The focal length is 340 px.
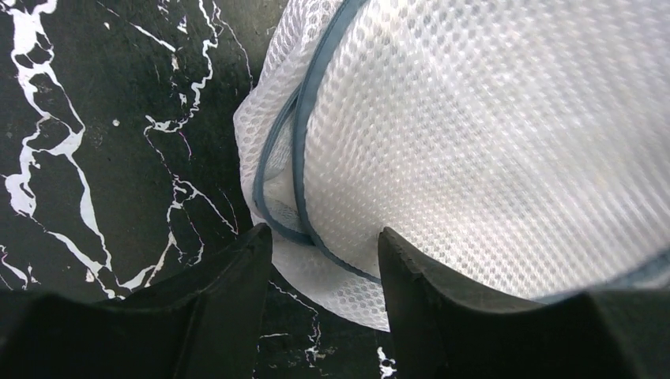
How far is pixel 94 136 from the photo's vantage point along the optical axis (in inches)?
5.93

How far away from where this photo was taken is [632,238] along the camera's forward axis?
0.14m

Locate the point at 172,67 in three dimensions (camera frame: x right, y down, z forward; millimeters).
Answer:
(-67, -54, 145)

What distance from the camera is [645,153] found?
0.425ft

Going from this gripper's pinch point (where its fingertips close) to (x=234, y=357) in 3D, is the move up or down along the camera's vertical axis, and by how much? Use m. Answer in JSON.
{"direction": "down", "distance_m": 0.028}

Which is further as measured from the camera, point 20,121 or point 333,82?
point 20,121

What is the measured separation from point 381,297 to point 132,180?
128mm

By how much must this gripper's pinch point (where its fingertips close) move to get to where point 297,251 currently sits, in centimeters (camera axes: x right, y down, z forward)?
(-1.1, 0.8, 0.2)

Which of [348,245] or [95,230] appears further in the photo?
[95,230]

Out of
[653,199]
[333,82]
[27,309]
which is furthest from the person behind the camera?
[653,199]

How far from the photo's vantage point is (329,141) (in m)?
0.12

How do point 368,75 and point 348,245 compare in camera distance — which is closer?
point 368,75

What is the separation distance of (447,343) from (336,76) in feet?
0.28

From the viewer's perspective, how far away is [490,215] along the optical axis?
0.482 ft

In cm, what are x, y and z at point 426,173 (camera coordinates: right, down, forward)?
(3.9, -0.8, 13.7)

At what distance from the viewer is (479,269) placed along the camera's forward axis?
0.15 meters

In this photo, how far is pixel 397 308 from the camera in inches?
4.38

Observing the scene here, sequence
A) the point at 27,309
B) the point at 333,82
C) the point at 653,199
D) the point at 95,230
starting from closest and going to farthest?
the point at 27,309, the point at 333,82, the point at 653,199, the point at 95,230

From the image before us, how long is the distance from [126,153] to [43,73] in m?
0.04

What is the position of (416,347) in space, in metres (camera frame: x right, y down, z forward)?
(0.023, 0.040, 0.088)

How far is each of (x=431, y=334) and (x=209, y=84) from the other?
0.13 metres

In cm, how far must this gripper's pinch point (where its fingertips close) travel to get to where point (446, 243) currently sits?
5.5

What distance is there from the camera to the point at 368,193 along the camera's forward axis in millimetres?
135

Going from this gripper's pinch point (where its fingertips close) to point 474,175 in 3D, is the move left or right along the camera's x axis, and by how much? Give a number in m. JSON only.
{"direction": "right", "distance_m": 0.062}

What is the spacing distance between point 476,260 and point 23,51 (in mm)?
210

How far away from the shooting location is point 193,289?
79mm
